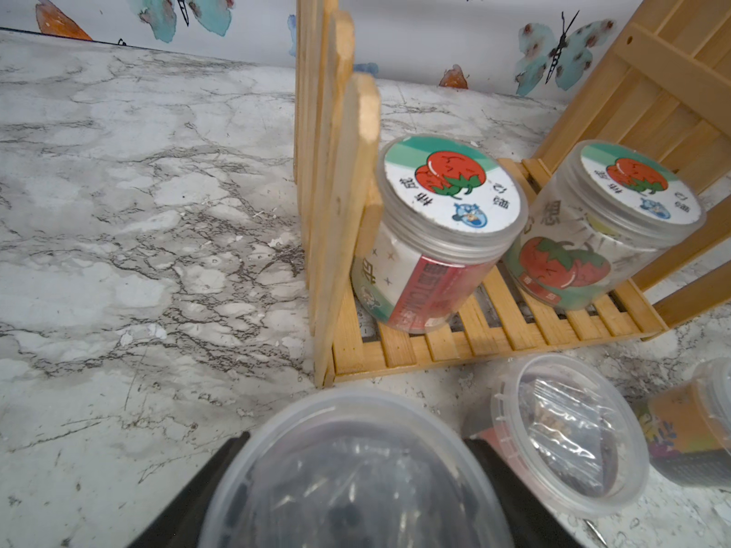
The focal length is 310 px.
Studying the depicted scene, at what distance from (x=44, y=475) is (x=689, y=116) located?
461mm

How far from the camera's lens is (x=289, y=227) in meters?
0.266

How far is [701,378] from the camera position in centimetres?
19.0

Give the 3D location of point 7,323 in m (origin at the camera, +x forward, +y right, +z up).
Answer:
(0.179, -0.220, -0.028)

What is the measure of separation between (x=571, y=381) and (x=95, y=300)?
293 millimetres

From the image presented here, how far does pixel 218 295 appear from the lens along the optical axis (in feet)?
0.712

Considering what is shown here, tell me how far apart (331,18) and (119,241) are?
0.225 meters

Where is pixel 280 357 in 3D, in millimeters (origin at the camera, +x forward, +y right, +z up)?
(201, -56, -52)

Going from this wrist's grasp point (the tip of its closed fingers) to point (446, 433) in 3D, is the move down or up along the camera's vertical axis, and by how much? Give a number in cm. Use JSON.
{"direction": "up", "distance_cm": 1.7}

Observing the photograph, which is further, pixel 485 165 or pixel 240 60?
pixel 240 60

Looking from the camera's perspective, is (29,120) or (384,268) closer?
(384,268)

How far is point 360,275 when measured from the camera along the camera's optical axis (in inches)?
7.78

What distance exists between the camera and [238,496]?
64mm

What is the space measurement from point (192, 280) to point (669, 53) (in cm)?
39.5

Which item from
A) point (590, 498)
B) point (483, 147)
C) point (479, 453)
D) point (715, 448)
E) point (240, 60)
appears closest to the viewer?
point (479, 453)

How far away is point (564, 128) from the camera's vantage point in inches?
13.63

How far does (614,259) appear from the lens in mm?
200

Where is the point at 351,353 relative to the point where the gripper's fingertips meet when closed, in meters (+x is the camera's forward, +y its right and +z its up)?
(0.098, -0.005, 0.005)

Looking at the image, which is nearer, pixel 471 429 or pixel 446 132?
pixel 471 429

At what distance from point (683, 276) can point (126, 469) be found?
502mm

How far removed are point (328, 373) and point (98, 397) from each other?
0.131 m

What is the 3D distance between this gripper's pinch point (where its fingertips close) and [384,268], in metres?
0.096

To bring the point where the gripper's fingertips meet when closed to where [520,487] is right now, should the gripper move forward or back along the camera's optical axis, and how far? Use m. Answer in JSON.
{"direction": "back", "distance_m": 0.026}

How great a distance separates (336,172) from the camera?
90 millimetres

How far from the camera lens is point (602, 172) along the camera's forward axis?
7.84 inches

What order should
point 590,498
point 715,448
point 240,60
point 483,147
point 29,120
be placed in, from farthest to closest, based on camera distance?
point 240,60 → point 483,147 → point 29,120 → point 715,448 → point 590,498

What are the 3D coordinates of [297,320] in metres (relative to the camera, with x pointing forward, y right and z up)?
(0.218, -0.049, -0.032)
